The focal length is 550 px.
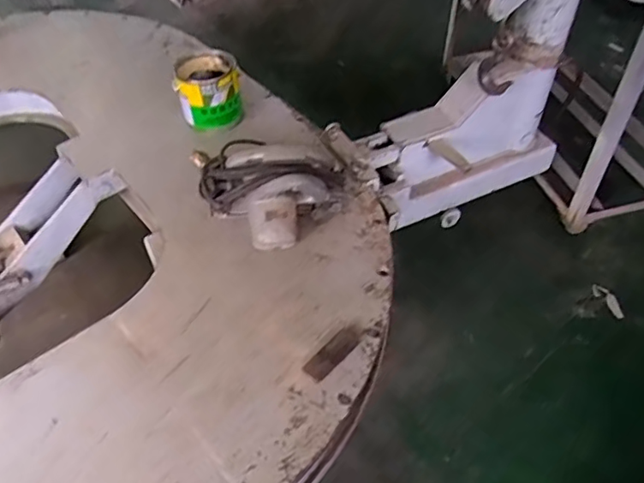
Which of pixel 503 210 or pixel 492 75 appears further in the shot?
pixel 503 210

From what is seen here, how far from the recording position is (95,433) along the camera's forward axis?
3.064 feet

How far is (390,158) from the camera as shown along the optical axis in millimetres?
1378

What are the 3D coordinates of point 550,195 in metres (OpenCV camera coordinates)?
(0.739, -0.148, 1.788)

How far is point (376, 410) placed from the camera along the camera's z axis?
144.0 cm

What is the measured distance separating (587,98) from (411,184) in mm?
1202

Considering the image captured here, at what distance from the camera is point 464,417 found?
1.403 metres

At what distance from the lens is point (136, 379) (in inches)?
39.40

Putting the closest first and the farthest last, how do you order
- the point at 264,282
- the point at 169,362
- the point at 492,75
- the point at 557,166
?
the point at 169,362
the point at 264,282
the point at 492,75
the point at 557,166

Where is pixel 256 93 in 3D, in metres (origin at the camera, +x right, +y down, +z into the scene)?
(-0.186, -0.420, 1.570)

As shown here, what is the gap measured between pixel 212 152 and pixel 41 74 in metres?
0.672

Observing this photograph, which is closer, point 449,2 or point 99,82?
point 99,82

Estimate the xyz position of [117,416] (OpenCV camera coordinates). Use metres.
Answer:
(-0.352, 0.302, 0.953)

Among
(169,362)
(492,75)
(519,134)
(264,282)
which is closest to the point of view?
(169,362)

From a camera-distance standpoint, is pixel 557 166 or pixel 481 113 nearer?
pixel 481 113

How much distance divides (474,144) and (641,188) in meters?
0.848

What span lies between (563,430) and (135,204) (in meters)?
1.209

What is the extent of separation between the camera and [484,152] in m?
1.548

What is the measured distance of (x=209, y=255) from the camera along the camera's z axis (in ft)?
3.867

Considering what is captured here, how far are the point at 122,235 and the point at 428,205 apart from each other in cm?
103.7

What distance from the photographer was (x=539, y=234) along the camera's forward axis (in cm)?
187.2

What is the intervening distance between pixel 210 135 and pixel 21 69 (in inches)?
28.59

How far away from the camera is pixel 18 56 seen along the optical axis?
1.763m
